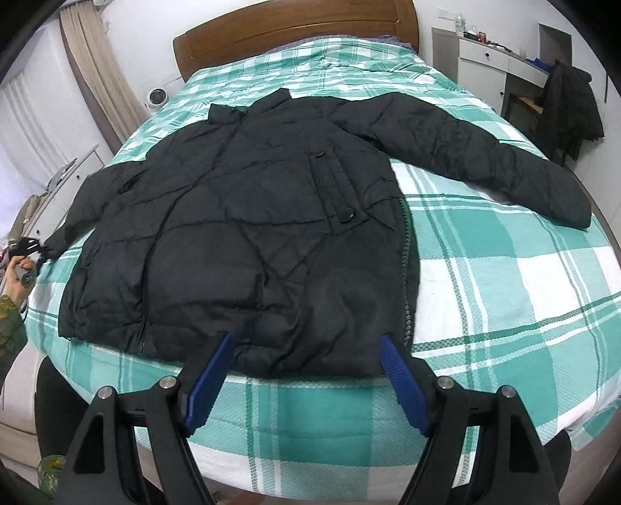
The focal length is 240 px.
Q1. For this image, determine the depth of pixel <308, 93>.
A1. roughly 606 mm

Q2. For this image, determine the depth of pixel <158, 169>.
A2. roughly 395 mm

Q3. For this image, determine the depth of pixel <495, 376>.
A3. roughly 136 mm

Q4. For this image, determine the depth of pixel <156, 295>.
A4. roughly 188 mm

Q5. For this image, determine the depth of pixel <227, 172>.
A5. roughly 301 mm

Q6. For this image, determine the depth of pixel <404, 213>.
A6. roughly 178 mm

